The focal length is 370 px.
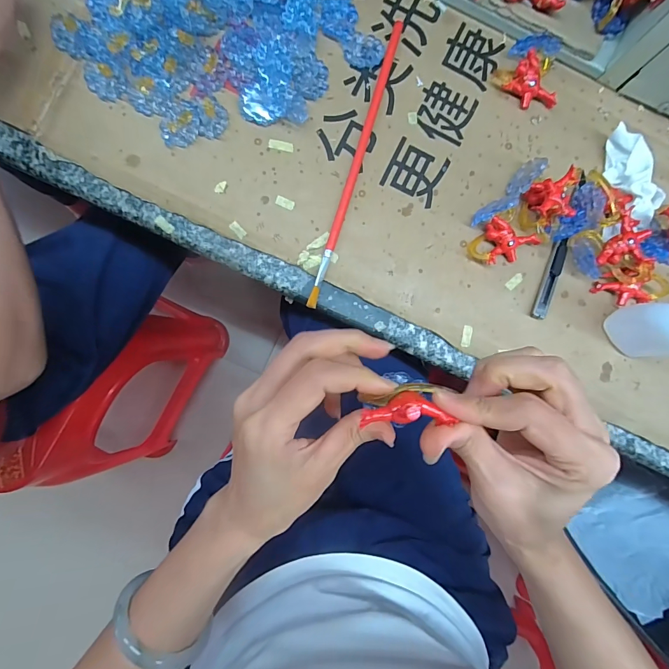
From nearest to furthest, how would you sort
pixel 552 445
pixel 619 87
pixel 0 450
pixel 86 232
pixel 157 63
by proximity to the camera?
pixel 552 445 → pixel 157 63 → pixel 619 87 → pixel 86 232 → pixel 0 450

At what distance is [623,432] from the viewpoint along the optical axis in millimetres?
337

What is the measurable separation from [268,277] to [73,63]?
0.243 metres

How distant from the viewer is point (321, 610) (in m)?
0.294

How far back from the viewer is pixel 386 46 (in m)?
0.330

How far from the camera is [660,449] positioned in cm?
33.9

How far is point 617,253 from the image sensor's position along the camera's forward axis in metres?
0.309

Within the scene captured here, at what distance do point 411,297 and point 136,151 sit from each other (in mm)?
264

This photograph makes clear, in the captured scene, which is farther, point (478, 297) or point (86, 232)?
point (86, 232)

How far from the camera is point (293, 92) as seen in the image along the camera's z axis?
12.45 inches

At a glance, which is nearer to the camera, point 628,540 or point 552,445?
point 552,445

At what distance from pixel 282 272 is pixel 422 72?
0.219 meters

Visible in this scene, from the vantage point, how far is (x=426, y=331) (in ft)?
1.076

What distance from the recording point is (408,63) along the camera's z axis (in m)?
0.336

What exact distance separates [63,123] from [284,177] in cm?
19.1

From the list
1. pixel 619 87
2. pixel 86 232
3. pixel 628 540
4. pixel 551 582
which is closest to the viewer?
pixel 551 582

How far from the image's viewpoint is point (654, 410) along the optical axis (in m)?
0.333

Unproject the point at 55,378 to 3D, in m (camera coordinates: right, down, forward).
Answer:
(-0.322, 0.051, 0.427)

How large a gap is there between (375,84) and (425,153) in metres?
0.076

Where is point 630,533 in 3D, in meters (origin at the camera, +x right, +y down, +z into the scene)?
(0.463, 0.312, 0.583)

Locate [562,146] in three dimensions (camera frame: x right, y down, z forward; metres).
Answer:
(0.208, -0.171, 0.342)

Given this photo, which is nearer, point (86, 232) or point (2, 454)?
point (86, 232)

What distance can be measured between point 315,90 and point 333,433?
0.957ft
